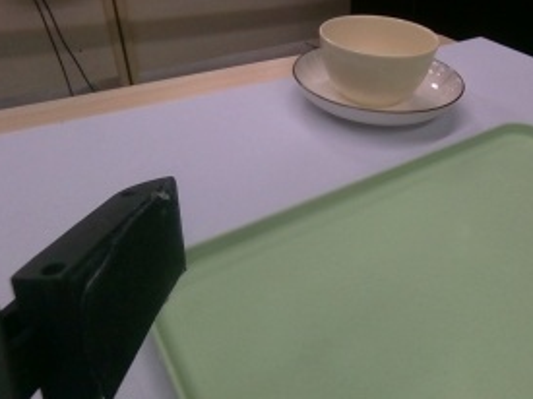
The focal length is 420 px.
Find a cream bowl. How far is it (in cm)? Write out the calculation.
Location: (375, 72)
Edge pixels: (324, 61), (431, 61)
Size in the image = 431 − 324 = 107 px
Actual size ≈ 10.0 cm
Depth = focal length × actual size ÷ size in the image = 420 × 10.0 ÷ 107 = 39.3 cm
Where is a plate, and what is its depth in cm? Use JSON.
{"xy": [440, 92], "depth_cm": 45.0}
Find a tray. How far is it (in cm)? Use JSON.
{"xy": [392, 293], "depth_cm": 24.8}
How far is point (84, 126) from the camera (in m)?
0.38
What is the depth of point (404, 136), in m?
0.40
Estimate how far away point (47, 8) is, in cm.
118.0
